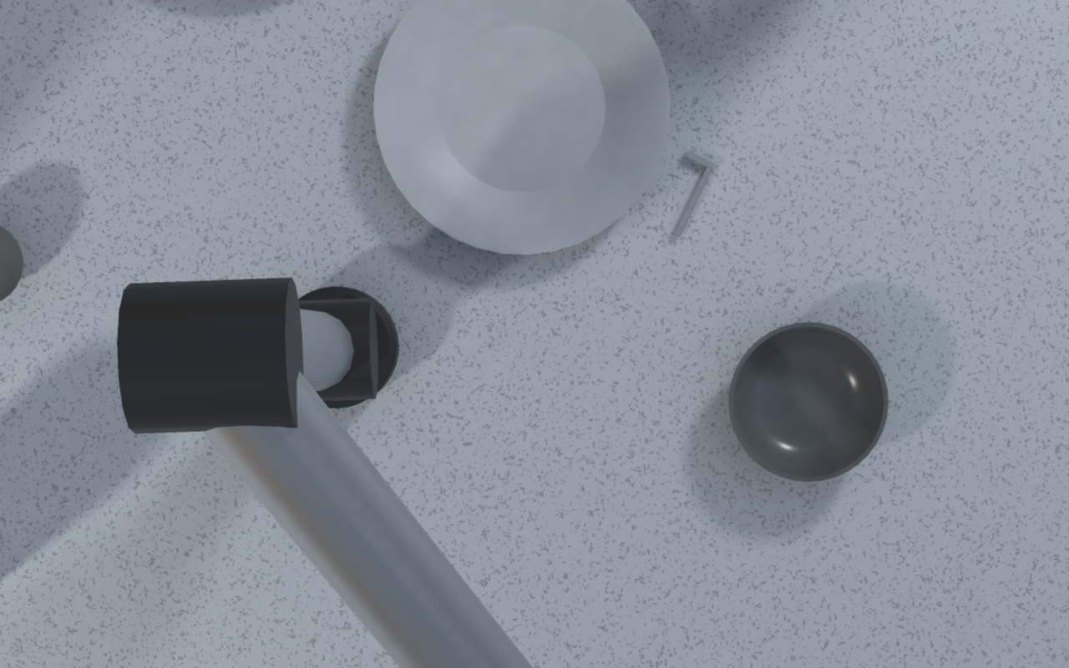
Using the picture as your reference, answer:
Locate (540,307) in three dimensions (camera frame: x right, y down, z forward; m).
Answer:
(0.004, -0.018, 1.389)

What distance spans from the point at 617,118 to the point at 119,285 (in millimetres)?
353

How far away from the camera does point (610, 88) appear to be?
4.533ft

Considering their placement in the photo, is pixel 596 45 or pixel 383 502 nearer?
pixel 383 502

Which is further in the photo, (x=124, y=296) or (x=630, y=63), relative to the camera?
(x=630, y=63)

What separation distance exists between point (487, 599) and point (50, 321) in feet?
1.142

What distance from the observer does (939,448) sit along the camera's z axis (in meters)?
1.391

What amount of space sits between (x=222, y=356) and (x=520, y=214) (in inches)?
22.96

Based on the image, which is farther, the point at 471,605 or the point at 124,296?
the point at 471,605

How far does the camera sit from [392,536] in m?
0.880

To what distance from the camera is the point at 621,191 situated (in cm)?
137.2

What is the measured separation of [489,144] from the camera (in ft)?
4.541

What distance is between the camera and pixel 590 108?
4.540 ft

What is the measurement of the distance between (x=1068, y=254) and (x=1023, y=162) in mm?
69

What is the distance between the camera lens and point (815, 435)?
4.549 feet

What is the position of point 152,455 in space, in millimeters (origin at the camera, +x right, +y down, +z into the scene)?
(-257, 82, 1391)

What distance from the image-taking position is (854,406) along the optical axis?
138.3cm
